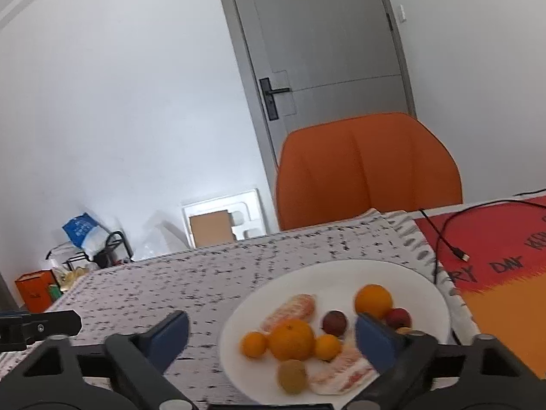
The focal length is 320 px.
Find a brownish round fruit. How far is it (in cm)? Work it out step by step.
Location: (292, 375)
Endpoints: (276, 379), (307, 375)
Apparent size = sqrt((307 - 276)^2 + (379 - 375)^2) = 31 px
Actual size: about 2.4 cm
Depth = focal length * actual size / apparent size = 320 * 2.4 / 31 = 24.8 cm
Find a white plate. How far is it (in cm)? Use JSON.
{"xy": [346, 278], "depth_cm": 34.3}
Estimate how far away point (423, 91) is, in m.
1.337
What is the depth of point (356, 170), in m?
0.785
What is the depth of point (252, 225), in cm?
183.8
